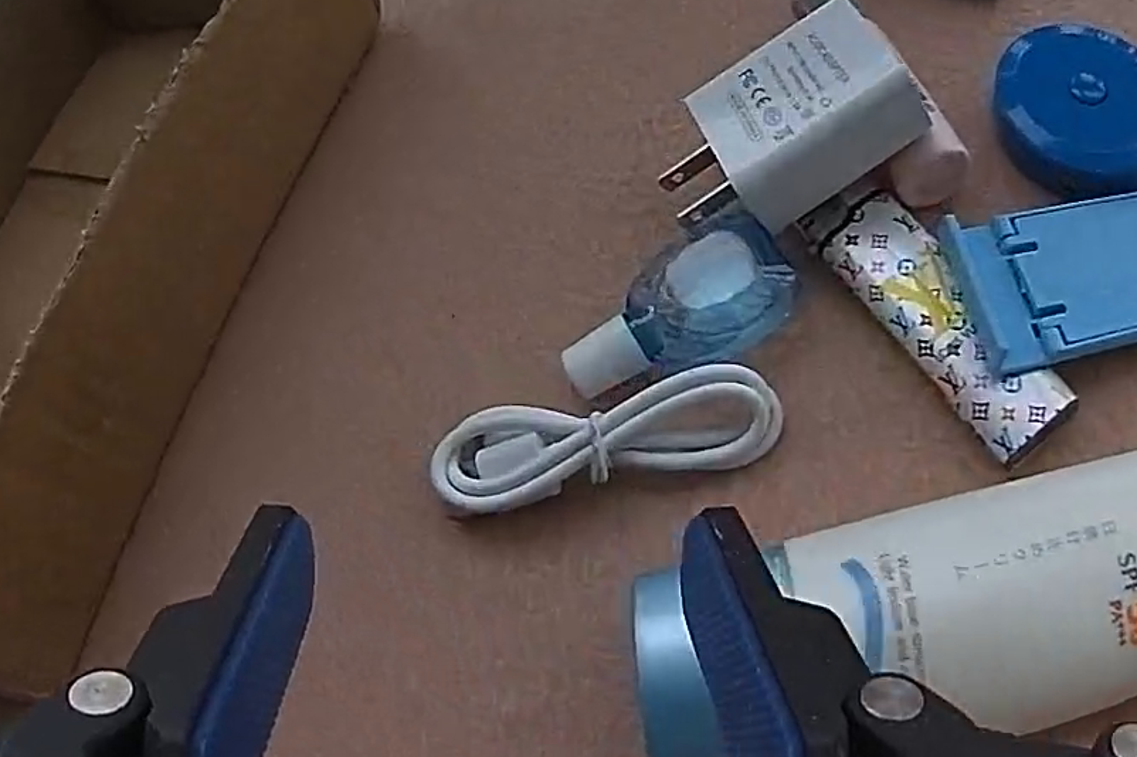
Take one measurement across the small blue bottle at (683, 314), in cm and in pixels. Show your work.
Real size ≈ 5.5 cm
Opposite edges: (573, 386), (780, 252)
Apparent size = √((780 − 573)² + (386 − 252)²) = 247 px
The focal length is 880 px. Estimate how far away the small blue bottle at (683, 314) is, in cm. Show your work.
Distance = focal length × real size ÷ apparent size = 880 × 5.5 ÷ 247 = 19.6 cm
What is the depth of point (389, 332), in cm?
23.3
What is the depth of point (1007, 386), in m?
0.157
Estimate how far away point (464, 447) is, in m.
0.197
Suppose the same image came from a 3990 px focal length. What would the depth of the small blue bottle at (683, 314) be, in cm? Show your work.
Distance = focal length × real size ÷ apparent size = 3990 × 5.5 ÷ 247 = 88.8 cm
